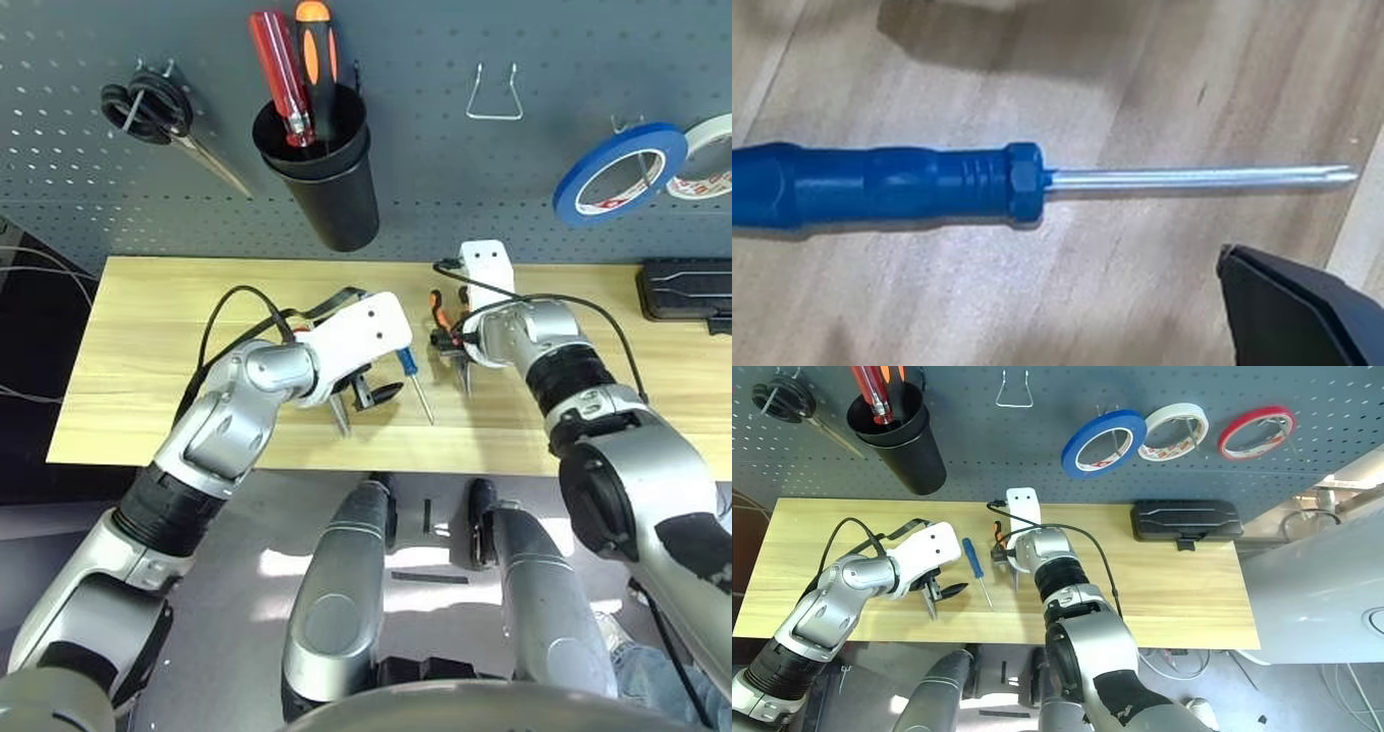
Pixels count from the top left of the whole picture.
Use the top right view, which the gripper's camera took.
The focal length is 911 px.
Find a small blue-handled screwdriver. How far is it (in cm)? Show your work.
Position in the image: (860, 189)
Edge pixels: (1004, 146), (1004, 224)
Size in the image = 224 − 146 = 78 px
True size ≈ 1.8 cm
Depth = focal length × true size / size in the image = 911 × 1.8 / 78 = 21.0 cm
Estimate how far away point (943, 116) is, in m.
0.216
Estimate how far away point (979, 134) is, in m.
0.214
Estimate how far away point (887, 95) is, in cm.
21.8
